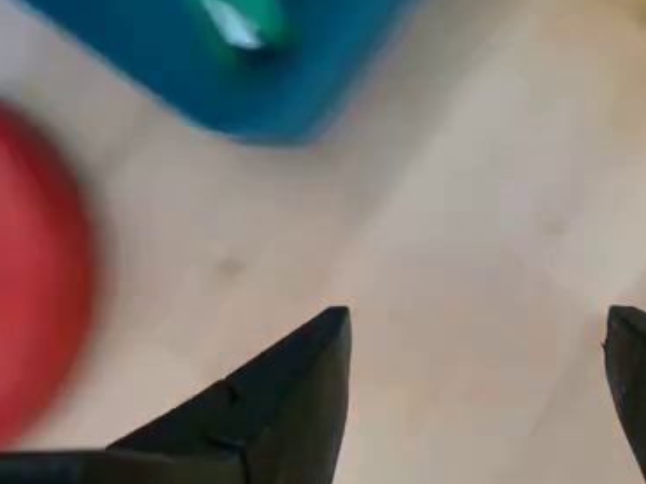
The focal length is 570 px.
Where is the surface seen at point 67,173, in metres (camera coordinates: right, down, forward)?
(-0.089, -0.025, 0.218)

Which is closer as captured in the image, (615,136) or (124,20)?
(615,136)

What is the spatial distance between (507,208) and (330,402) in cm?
12.9

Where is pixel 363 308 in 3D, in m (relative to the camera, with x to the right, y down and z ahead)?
(0.015, 0.023, 0.202)

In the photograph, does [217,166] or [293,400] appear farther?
[217,166]

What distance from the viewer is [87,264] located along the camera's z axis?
0.694 ft

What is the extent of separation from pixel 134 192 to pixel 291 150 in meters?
0.058

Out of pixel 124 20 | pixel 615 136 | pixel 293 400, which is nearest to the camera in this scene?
pixel 293 400

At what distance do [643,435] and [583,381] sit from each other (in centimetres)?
11.5

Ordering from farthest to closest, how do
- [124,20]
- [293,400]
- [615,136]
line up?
[124,20]
[615,136]
[293,400]

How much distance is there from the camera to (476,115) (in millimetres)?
202

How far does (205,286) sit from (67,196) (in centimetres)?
5.5

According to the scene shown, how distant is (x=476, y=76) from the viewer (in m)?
0.203

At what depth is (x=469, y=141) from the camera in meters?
0.201

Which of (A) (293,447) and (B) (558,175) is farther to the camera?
(B) (558,175)

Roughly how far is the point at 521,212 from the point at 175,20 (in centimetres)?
14.6

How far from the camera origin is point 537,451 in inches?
7.51

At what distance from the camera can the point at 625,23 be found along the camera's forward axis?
0.639 feet

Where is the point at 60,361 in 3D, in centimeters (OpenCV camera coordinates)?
(-8.7, 4.0, 21.1)

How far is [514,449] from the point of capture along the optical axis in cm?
19.2

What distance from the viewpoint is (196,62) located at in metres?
0.218

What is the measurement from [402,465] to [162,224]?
119 millimetres

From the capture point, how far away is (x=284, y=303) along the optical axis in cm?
20.6
